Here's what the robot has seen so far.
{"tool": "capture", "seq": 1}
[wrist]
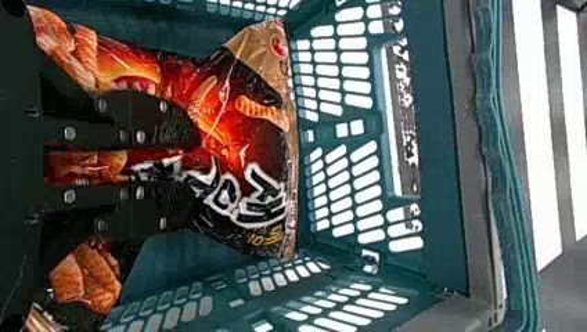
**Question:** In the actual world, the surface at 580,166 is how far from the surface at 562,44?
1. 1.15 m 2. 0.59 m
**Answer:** 1

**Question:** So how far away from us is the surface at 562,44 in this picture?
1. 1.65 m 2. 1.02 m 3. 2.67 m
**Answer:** 3

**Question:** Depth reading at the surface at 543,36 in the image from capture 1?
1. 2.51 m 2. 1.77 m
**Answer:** 1

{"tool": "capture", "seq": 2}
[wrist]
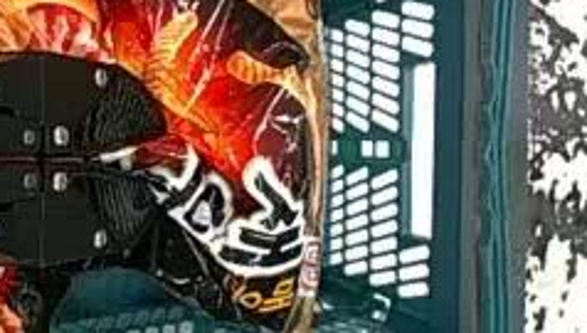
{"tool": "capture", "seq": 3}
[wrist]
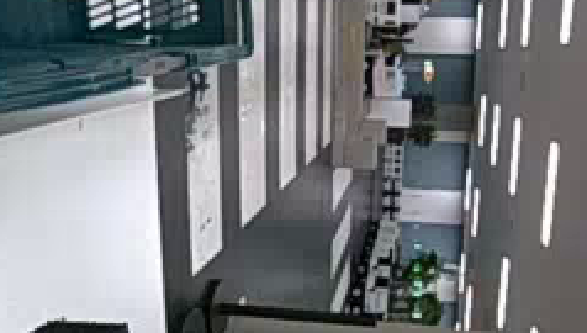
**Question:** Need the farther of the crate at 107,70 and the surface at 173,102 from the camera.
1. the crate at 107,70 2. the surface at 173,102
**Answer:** 2

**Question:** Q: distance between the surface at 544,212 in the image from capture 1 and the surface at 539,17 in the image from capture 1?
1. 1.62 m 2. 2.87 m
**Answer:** 1

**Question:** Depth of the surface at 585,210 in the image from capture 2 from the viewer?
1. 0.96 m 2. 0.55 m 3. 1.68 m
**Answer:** 3

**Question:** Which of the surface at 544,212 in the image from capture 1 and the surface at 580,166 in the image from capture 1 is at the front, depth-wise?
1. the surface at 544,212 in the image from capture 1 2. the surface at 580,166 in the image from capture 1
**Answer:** 1

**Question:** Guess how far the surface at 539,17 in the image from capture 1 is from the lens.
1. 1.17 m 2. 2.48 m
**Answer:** 2

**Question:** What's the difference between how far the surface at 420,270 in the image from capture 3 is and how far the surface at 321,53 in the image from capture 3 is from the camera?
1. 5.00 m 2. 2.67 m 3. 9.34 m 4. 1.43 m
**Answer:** 1

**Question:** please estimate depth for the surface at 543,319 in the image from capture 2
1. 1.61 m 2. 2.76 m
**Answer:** 1

